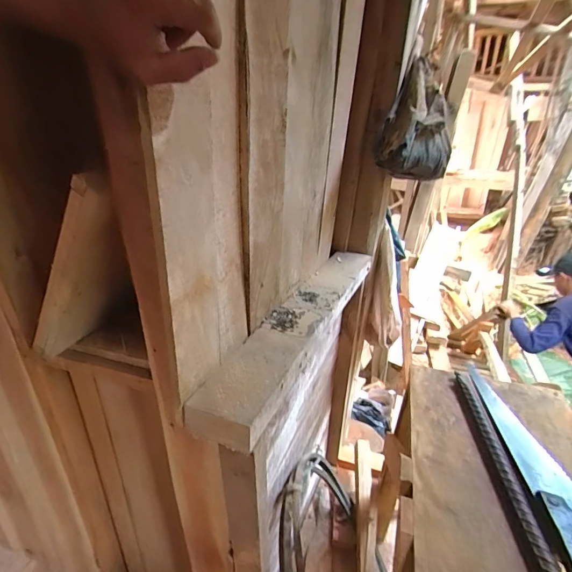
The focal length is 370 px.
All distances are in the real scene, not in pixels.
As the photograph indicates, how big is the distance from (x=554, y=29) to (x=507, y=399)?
1.679 m

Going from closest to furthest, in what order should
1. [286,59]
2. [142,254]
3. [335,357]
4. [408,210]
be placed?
1. [142,254]
2. [286,59]
3. [335,357]
4. [408,210]

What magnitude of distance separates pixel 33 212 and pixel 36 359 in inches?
9.96

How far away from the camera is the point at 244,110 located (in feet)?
1.589

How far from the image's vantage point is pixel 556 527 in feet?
1.583

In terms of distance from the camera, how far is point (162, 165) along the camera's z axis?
0.343 meters

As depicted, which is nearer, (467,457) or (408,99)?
(467,457)

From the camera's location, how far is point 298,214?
2.199ft

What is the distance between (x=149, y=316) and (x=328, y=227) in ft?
1.575

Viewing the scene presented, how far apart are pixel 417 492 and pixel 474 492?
0.083 metres

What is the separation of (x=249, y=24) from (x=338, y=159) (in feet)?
1.215

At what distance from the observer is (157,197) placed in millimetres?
351

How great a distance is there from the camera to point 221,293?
0.507 meters

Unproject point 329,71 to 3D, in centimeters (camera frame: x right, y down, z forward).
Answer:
(7.4, -36.9, 64.4)

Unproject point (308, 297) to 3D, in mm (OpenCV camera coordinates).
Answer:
(45, 22, 743)

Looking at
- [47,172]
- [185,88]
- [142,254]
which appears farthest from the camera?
[47,172]

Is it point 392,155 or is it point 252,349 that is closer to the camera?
point 252,349

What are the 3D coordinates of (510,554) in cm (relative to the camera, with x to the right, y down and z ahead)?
(28.3, 33.9, 47.3)

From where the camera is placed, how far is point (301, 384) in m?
0.819

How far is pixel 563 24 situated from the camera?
60.23 inches

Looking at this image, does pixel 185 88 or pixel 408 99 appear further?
pixel 408 99

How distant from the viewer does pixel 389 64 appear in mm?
802

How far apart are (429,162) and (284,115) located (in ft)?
1.296
